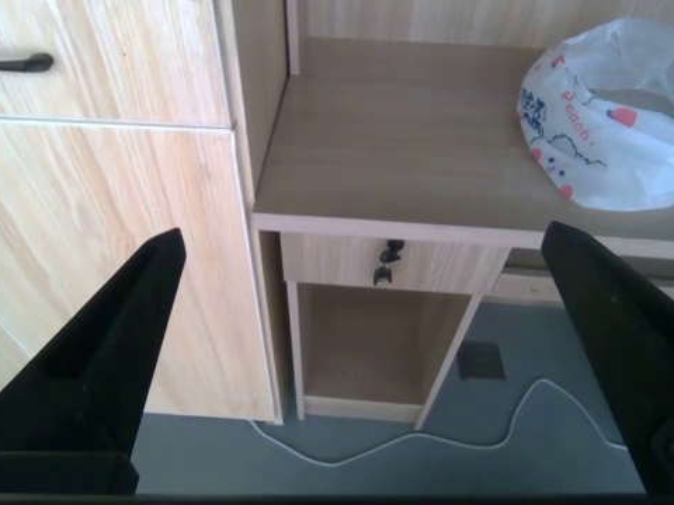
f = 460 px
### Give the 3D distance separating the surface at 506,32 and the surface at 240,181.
The actual distance between the surface at 506,32 and the surface at 240,181 is close to 55.1 centimeters.

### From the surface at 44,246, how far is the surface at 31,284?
The Euclidean distance from the surface at 44,246 to the surface at 31,284 measures 9.9 centimeters.

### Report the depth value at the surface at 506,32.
Along the camera's viewing axis, the surface at 506,32 is 77.0 centimeters out.

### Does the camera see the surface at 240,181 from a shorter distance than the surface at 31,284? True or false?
true

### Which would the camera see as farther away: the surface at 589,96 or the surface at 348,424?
Between the surface at 589,96 and the surface at 348,424, the object deeper in the scene is the surface at 348,424.

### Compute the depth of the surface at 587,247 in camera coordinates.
The surface at 587,247 has a depth from the camera of 11.3 centimeters.

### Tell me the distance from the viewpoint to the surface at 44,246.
The surface at 44,246 appears at a camera distance of 56.3 centimeters.

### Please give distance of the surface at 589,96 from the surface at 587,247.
The distance from the surface at 589,96 to the surface at 587,247 is 49.6 centimeters.

